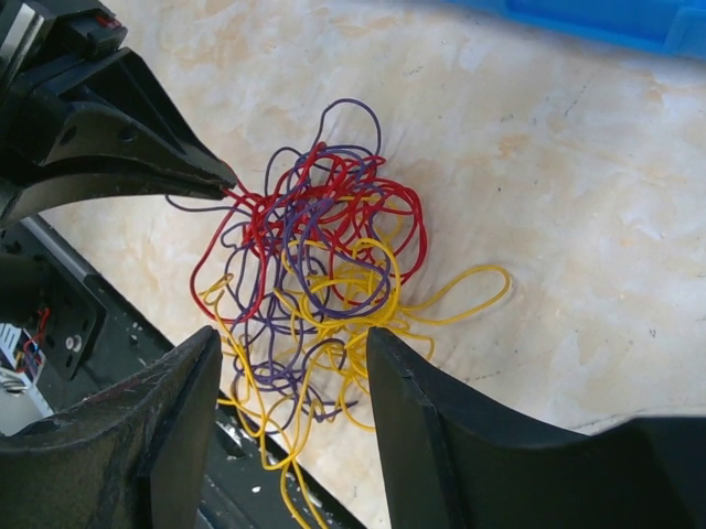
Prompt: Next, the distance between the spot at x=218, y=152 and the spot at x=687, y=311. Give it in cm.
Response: 28.5 centimeters.

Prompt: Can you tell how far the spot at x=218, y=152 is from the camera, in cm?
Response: 33.8 centimeters.

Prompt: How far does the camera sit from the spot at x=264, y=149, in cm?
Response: 31.8 centimeters.

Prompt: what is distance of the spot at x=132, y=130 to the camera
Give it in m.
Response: 0.173 meters.

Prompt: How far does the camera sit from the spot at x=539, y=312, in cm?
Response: 22.8 centimeters.

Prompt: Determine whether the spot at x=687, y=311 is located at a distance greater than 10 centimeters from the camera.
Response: Yes.

